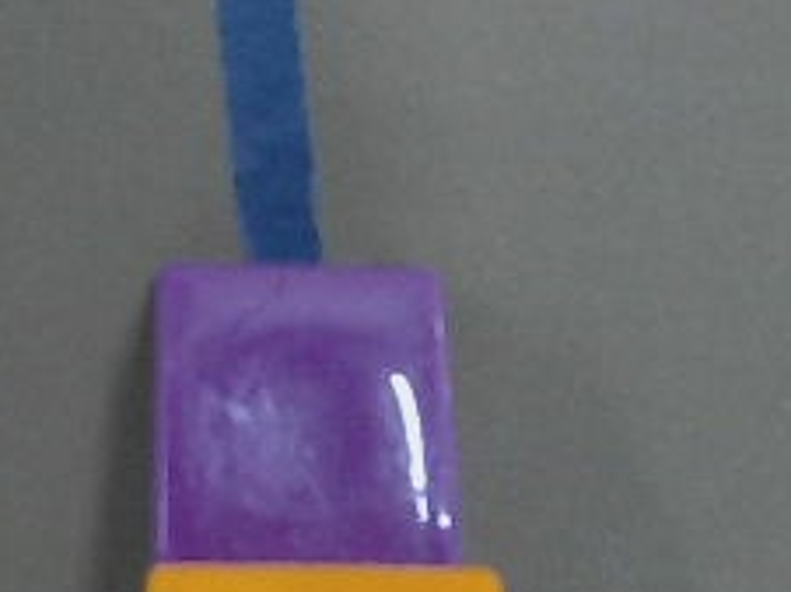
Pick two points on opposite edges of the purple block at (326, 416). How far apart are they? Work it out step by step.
Physical span ≈ 3.2 cm
Edge pixels: (155, 416), (453, 416)
Span in pixels = 453 - 155 = 298 px
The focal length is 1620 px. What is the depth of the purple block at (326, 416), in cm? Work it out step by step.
Distance = focal length * physical span / span in pixels = 1620 * 3.2 / 298 = 17.4 cm
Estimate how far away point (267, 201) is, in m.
0.20
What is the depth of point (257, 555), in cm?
16.8
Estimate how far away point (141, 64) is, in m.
0.20
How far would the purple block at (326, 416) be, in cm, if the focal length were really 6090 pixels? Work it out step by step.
Distance = focal length * physical span / span in pixels = 6090 * 3.2 / 298 = 65.4 cm
